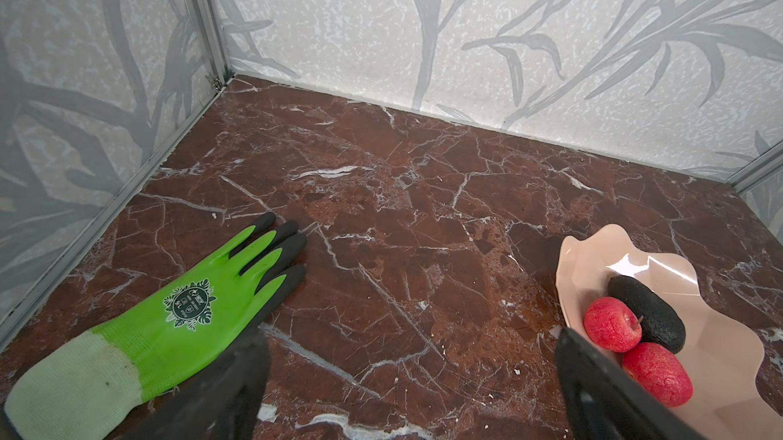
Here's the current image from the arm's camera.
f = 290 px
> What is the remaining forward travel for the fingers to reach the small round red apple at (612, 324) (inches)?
6.5 in.
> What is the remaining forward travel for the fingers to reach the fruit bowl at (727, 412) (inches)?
4.3 in.
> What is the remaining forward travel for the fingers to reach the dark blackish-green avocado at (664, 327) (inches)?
6.5 in.
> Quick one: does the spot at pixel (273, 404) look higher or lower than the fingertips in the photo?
Lower.
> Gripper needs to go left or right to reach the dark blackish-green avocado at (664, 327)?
Right.
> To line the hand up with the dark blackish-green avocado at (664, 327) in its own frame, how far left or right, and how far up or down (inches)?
11.7 in right, then 8.2 in down.
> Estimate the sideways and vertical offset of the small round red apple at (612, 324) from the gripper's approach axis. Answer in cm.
23.5 cm right, then 20.1 cm down.
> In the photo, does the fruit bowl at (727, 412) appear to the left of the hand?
No.
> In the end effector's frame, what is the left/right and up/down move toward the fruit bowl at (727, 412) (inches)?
13.6 in right, then 10.4 in down.
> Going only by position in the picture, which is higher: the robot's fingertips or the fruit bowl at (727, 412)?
The robot's fingertips.
